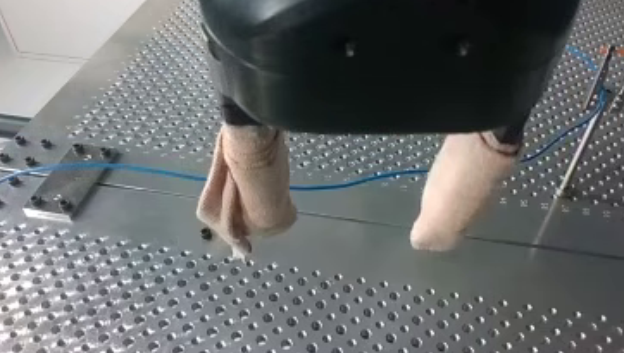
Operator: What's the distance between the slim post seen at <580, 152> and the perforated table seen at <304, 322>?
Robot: Approx. 30.5 centimeters.
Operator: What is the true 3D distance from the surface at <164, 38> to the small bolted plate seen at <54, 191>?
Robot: Approx. 31.8 centimeters.
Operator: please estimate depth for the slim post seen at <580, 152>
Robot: Approx. 49.2 centimeters.
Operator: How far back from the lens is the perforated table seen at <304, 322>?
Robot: Approx. 42.1 centimeters.
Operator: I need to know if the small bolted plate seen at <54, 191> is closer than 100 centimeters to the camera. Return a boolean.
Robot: True
